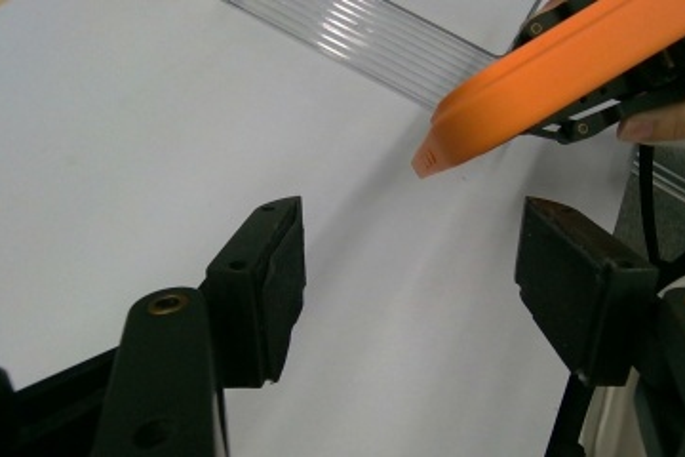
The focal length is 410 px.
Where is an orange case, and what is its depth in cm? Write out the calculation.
Location: (619, 31)
Edges: (546, 33), (582, 93)
Span in pixels = √((582 - 546)² + (93 - 33)²) = 70 px
Actual span ≈ 1.6 cm
Distance from the camera = focal length · actual span / span in pixels = 410 · 1.6 / 70 = 9.4 cm
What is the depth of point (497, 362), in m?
0.27
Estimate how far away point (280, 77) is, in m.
0.33
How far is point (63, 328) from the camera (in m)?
0.23
